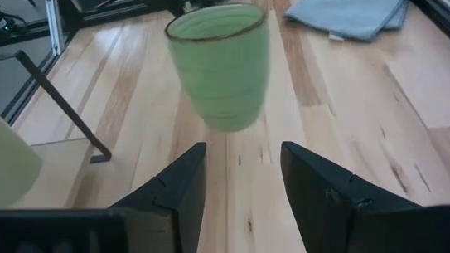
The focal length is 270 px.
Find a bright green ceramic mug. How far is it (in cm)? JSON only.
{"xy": [229, 59], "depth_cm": 22.6}
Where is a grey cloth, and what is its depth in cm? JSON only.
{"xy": [352, 7], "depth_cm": 46.2}
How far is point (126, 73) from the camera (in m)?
0.51
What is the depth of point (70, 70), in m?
0.57
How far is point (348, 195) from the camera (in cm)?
6.3
